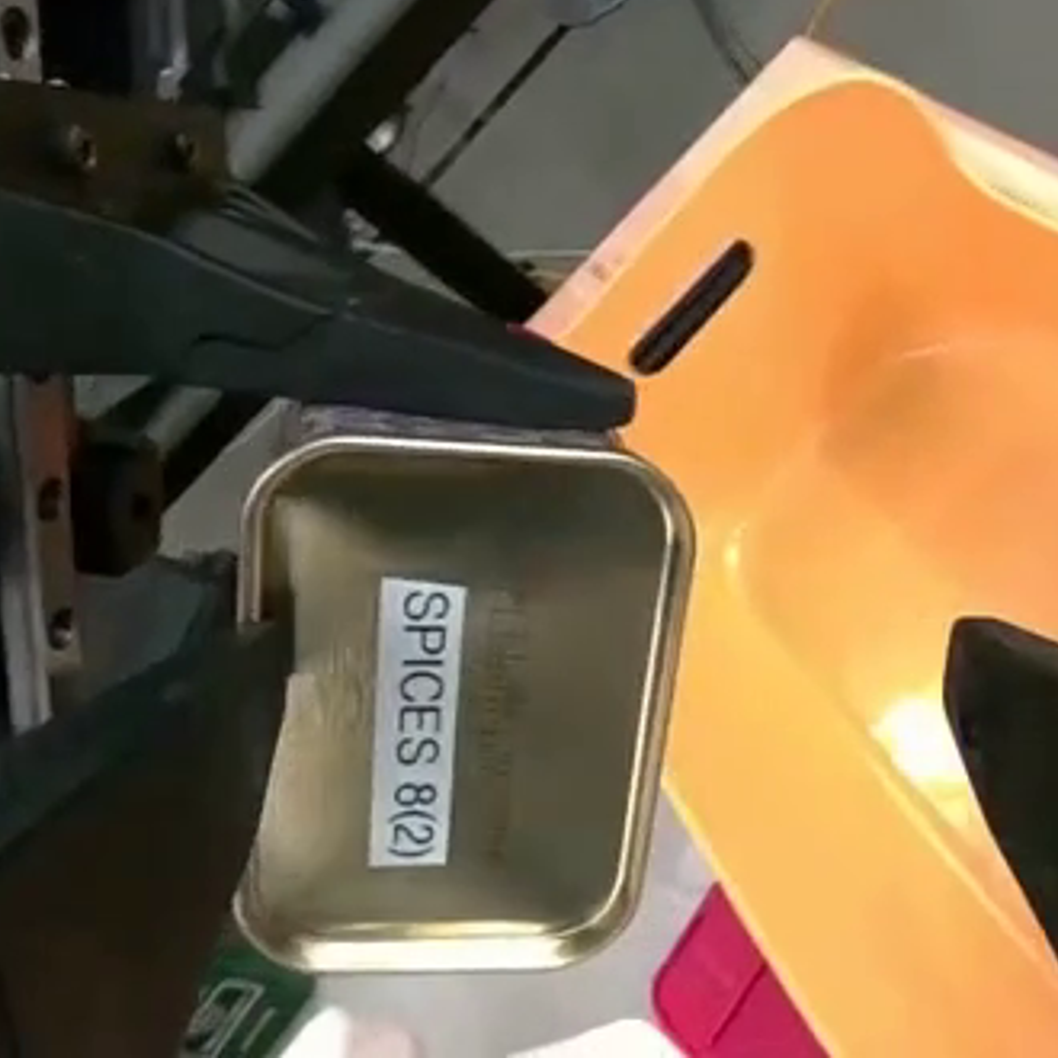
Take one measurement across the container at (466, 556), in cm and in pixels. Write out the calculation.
Actual size ≈ 6.3 cm
Opposite edges: (439, 969), (475, 428)
Apparent size = √((475 − 439)² + (969 − 428)²) = 542 px
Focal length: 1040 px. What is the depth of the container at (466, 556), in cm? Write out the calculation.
Distance = focal length × actual size / apparent size = 1040 × 6.3 / 542 = 12.1 cm
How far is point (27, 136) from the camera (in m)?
0.114
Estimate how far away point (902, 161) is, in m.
0.341
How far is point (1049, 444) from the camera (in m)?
0.352
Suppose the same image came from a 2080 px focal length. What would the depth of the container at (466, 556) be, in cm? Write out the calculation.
Distance = focal length × actual size / apparent size = 2080 × 6.3 / 542 = 24.2 cm
